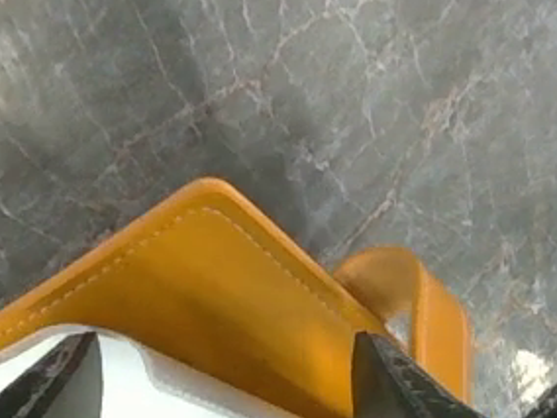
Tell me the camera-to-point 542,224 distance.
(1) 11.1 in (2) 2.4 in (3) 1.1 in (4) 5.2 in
(1)
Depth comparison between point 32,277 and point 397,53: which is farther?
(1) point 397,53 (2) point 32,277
(1)
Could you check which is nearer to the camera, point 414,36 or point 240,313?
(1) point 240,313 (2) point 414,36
(1)
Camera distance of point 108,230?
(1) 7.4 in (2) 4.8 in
(1)
